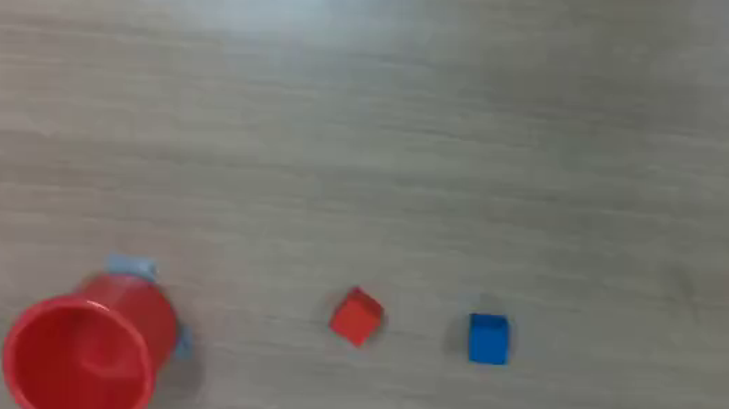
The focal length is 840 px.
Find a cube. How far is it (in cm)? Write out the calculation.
Pixel: (356, 319)
Edges: (342, 336), (372, 299)
Apparent size = sqrt((372 - 342)^2 + (336 - 299)^2) = 48 px
Real size ≈ 3.1 cm
Depth = focal length * real size / apparent size = 840 * 3.1 / 48 = 54.2 cm
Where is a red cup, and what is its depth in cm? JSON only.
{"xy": [86, 351], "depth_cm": 59.7}
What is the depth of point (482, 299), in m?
0.584
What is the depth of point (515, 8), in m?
0.538
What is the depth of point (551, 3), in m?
0.536
